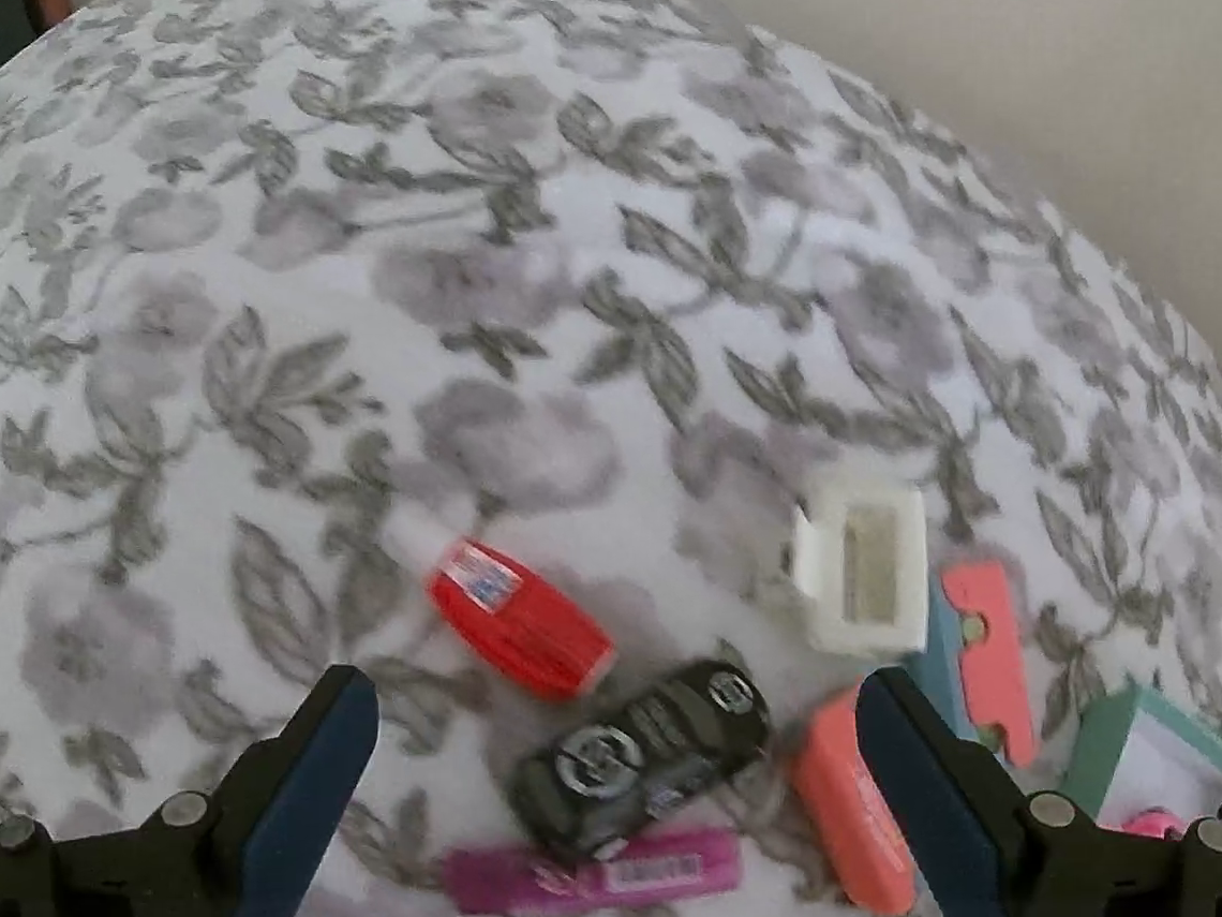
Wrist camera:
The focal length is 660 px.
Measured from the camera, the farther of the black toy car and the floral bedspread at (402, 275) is the floral bedspread.
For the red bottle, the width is 26 millimeters.
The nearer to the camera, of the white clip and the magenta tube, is the magenta tube.
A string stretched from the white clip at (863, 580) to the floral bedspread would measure 195 millimeters.
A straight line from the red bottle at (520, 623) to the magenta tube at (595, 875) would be 73 millimeters long.
